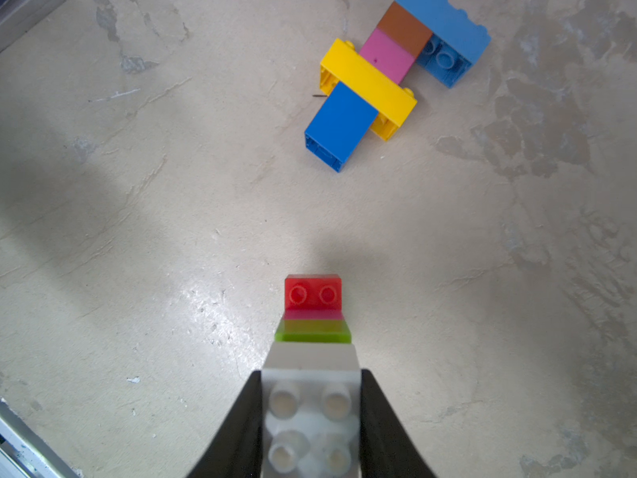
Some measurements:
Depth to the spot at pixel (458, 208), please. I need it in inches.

8.2 in

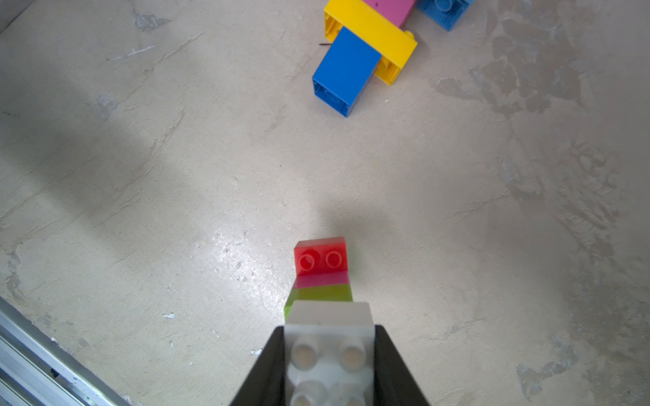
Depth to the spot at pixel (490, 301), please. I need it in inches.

8.2 in

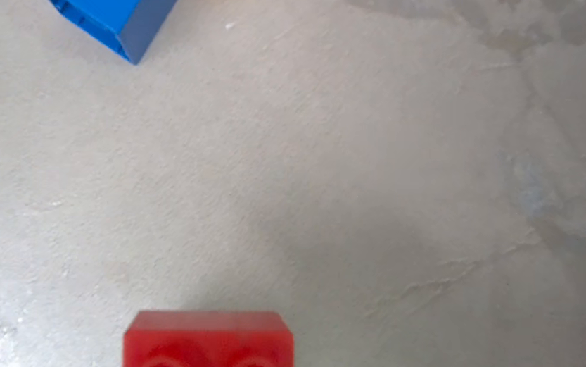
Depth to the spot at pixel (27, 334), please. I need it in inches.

5.8 in

